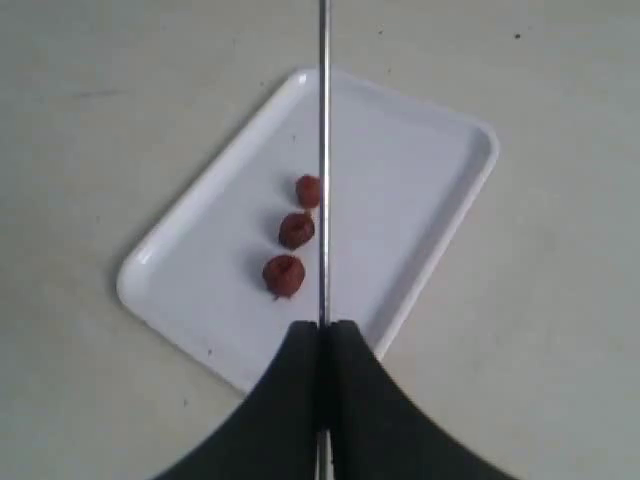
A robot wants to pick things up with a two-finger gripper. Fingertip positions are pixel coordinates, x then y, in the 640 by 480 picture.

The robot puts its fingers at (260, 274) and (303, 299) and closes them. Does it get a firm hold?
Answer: Yes

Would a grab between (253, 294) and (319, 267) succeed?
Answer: Yes

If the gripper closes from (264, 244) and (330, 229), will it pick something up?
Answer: Yes

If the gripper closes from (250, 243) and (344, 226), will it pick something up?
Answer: Yes

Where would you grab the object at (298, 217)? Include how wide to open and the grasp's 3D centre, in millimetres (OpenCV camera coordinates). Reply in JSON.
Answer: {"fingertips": [[265, 246], [330, 228]], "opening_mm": 49, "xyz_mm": [-15, 13, 363]}

